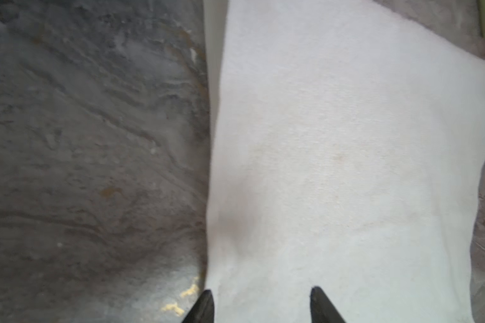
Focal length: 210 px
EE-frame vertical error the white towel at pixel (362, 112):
Up by 57 mm
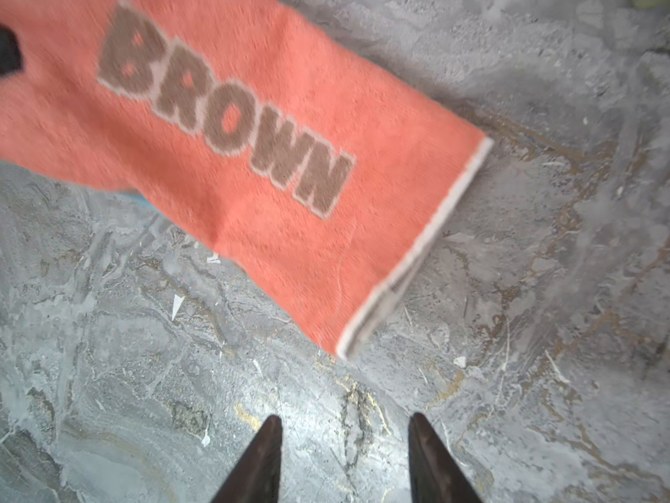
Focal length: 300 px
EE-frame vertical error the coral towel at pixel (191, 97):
Up by 86 mm
